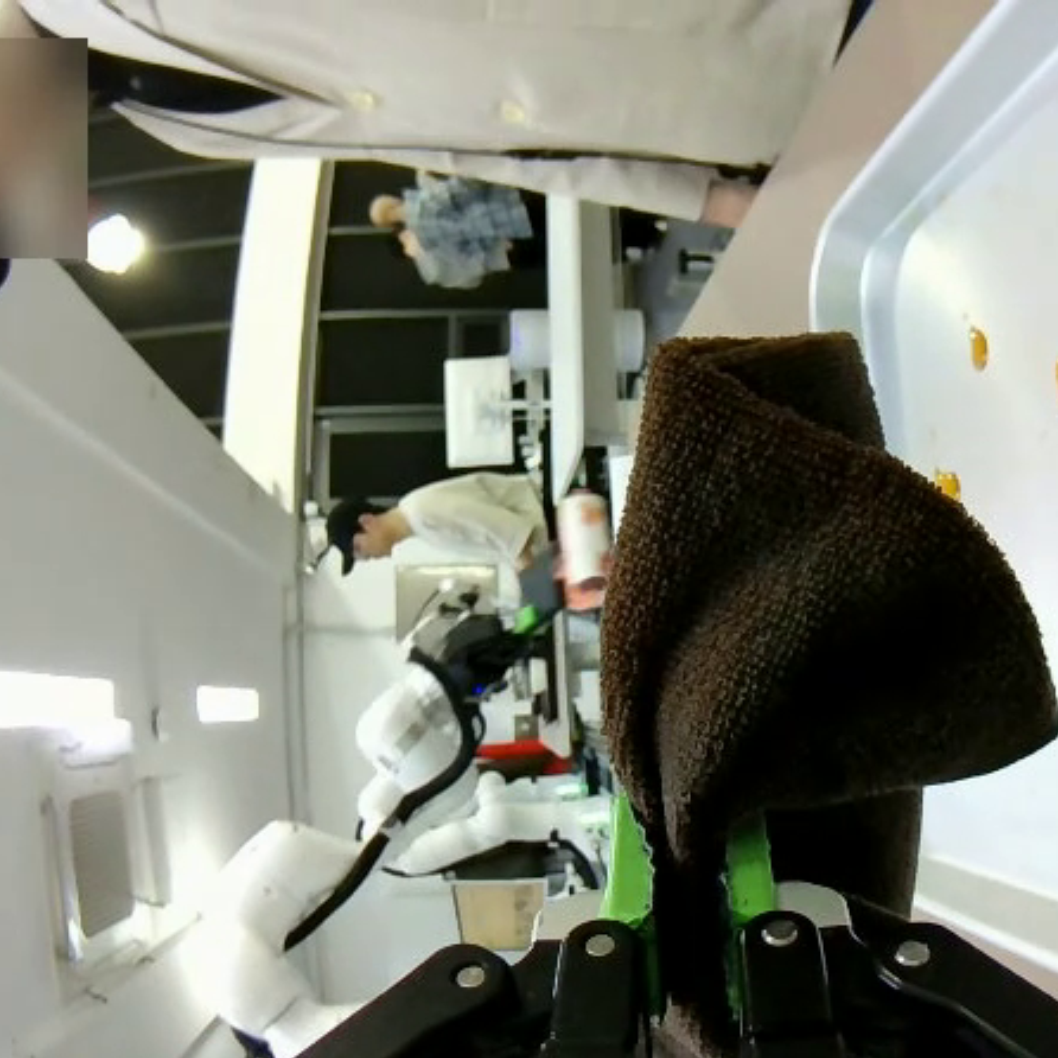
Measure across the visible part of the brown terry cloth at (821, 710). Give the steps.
True span ≈ 6.5 cm
Edges: (609, 741), (1048, 677)
Span in the image = √((1048 - 609)² + (741 - 677)²) = 444 px
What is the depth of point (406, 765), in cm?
108.6
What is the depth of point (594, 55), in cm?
56.6
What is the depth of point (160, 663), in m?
3.304
